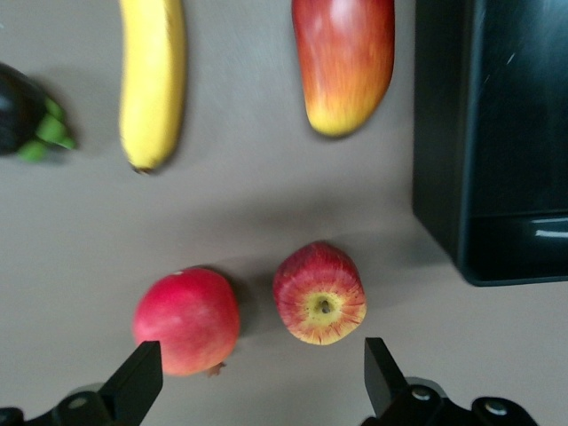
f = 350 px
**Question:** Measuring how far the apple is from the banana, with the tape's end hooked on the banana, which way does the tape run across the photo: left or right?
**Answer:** Right.

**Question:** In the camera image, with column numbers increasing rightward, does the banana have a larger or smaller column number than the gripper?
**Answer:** Smaller.

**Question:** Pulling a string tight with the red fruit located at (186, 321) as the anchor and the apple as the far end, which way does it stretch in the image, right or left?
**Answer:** Right.

